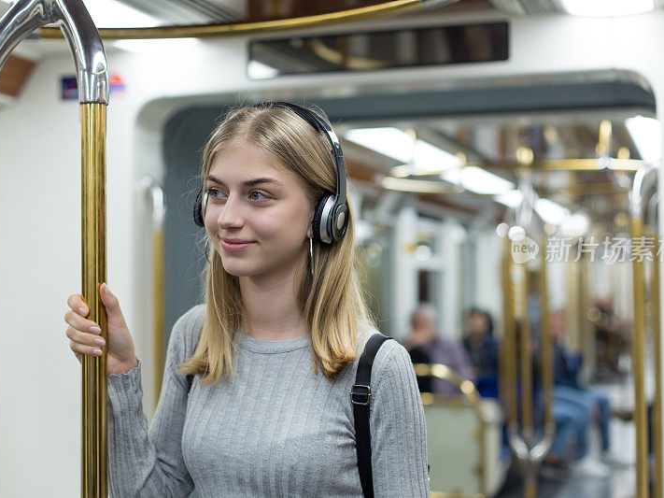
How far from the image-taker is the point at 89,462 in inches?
54.6

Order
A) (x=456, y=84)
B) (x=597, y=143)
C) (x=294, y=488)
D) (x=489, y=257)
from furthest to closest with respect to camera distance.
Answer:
(x=489, y=257)
(x=597, y=143)
(x=456, y=84)
(x=294, y=488)

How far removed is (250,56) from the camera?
10.5 ft

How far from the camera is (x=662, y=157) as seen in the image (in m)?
2.80

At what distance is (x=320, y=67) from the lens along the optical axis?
10.3 ft

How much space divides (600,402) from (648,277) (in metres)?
6.29

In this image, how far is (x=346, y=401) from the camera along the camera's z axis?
1.54m

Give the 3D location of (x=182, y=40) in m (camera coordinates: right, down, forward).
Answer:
(-0.50, -0.70, 3.16)

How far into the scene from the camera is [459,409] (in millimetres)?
5557

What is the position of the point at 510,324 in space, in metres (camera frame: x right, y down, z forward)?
(1.02, 0.43, 5.41)

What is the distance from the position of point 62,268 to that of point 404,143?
4493 mm

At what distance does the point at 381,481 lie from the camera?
1.50 m

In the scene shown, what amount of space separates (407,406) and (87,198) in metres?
0.59

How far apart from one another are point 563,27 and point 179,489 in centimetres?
187

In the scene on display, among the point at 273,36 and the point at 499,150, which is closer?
the point at 273,36

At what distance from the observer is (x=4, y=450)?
11.3 ft

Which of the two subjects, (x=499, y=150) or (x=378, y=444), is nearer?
(x=378, y=444)

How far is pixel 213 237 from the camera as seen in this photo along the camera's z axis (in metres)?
1.53

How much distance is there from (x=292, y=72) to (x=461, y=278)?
342 inches

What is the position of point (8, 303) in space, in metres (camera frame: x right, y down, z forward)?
(-1.10, 0.19, 3.24)

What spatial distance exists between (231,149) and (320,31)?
1.68 meters

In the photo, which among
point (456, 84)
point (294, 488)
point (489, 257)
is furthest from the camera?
point (489, 257)

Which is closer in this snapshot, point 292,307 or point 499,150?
point 292,307
